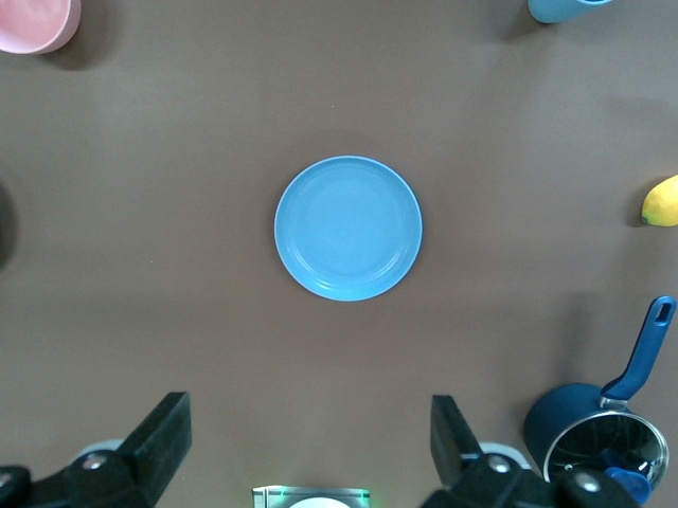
<question>Where in the image do you see the blue pot, and how far from the camera (in centimeters)? If it isn't there, say "skip".</question>
<answer>(x=594, y=429), 55.5 cm</answer>
<question>How far is the spot at (x=78, y=256) from the spot at (x=658, y=152)? Tell me briefly.</question>
<answer>Roughly 81.8 cm.</answer>
<question>What distance separates the blue plate at (x=349, y=228) from the camera? Tell me briefly. If it isn't there, say "skip".</question>
<answer>Roughly 57.0 cm from the viewpoint.</answer>
<question>How far away does the spot at (x=226, y=312) sit from the point where this was shot? Answer in a sentence.</question>
<answer>The spot at (x=226, y=312) sits about 60.3 cm away.</answer>
